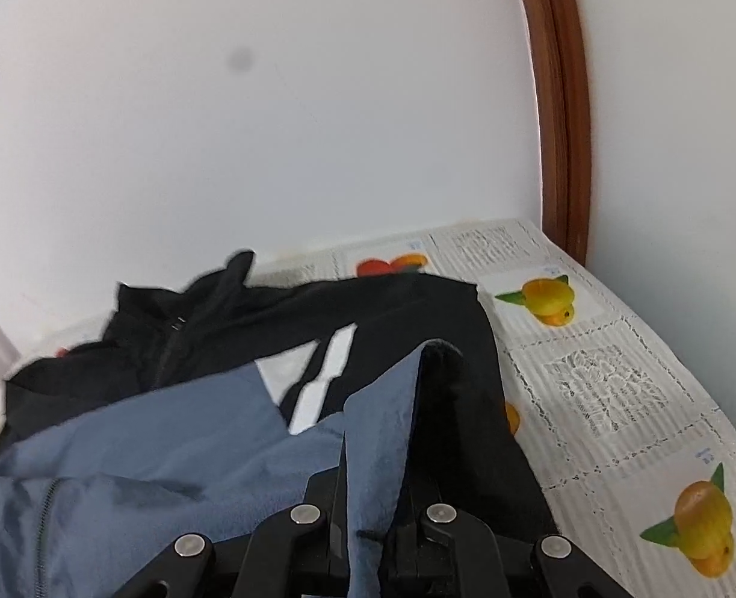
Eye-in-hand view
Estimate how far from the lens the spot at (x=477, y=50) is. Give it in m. 0.371 m.
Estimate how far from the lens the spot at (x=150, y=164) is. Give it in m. 0.392 m.
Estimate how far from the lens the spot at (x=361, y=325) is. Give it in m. 0.304 m.
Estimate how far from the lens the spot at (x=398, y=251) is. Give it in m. 0.448 m.
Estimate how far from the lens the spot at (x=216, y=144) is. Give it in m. 0.398 m.
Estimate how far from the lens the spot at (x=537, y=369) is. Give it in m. 0.251 m.
